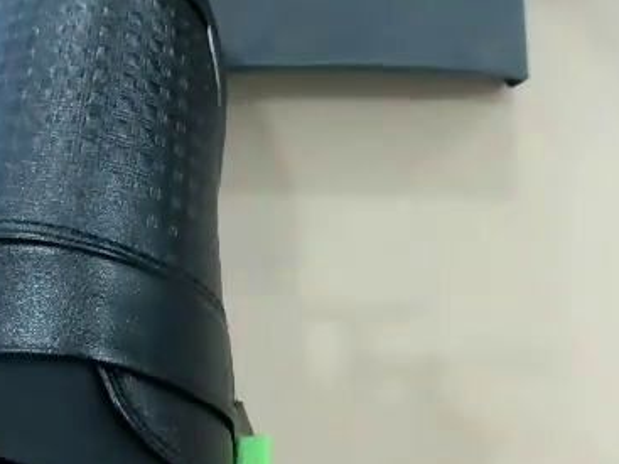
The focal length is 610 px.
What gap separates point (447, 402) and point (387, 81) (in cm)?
22.1

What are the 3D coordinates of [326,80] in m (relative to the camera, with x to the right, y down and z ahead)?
(0.014, -0.107, 0.426)

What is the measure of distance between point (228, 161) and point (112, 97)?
0.309 meters

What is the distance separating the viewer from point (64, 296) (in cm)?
9.3

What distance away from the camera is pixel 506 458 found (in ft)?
1.231

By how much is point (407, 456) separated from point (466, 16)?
0.920ft

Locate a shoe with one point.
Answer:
(73, 193)

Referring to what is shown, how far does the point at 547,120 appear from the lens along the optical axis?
0.414m

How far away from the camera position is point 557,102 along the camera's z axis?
41.7 centimetres

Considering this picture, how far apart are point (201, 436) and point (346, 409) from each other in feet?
0.972

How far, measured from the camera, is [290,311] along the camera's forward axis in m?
0.399

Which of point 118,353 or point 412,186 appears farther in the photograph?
point 412,186

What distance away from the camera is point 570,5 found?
1.412 ft

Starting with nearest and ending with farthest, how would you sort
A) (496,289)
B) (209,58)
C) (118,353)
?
1. (118,353)
2. (209,58)
3. (496,289)

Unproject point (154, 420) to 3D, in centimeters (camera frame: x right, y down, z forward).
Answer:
(-2.5, 3.1, 9.5)

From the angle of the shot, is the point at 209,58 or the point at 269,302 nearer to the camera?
the point at 209,58

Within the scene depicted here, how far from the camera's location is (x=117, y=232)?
10.3 centimetres

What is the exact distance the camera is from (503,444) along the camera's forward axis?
14.84 inches
